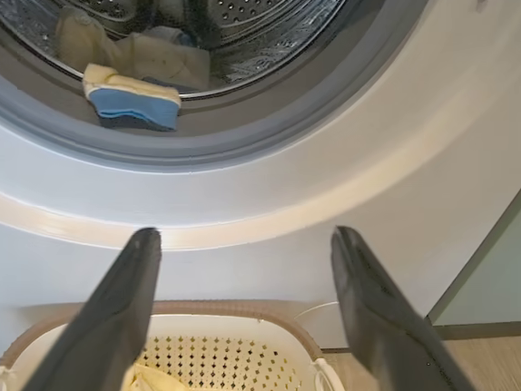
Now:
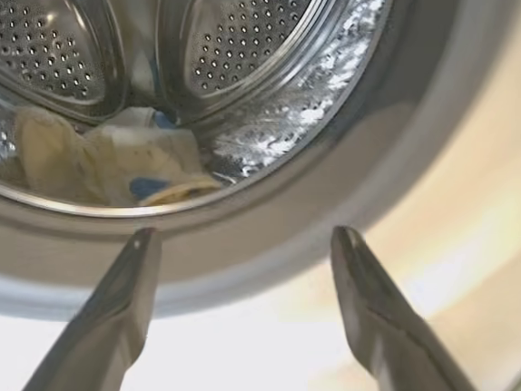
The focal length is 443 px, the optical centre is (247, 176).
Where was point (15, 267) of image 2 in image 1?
[66, 110]
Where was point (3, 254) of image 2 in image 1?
[57, 101]
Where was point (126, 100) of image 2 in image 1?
[154, 20]
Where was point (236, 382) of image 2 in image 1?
[224, 234]
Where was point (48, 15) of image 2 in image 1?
out of view
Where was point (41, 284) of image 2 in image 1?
[85, 126]
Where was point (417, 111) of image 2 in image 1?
[379, 11]
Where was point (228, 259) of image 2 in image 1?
[228, 123]
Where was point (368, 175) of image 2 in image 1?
[340, 62]
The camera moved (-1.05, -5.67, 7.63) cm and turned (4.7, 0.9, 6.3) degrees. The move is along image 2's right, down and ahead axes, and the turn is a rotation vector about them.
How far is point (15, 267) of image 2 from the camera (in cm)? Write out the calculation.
In image 1: (66, 110)
Lens distortion: small
Without the rotation = (66, 110) rotated by (-4.7, -0.9, -6.3) degrees = (55, 167)
Parallax in y = 167 - 267 = -100 px
Pixels from centre = 167 - 176 = -9 px
Depth = (focal length * move down - pixels from centre * move ahead) / parallax = (443 * (-5.67) - (-9) * 7.63) / (-100) = (-2511.81 - (-68.67)) / (-100) = -2443.14 / (-100) = 24.4 cm
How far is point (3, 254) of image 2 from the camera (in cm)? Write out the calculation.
In image 1: (57, 101)
Lens distortion: small
Without the rotation = (57, 101) rotated by (-4.7, -0.9, -6.3) degrees = (45, 159)
Parallax in y = 159 - 254 = -95 px
Pixels from centre = 159 - 176 = -17 px
Depth = (focal length * move down - pixels from centre * move ahead) / parallax = (443 * (-5.67) - (-17) * 7.63) / (-95) = (-2511.81 - (-129.71)) / (-95) = -2382.1 / (-95) = 25.1 cm
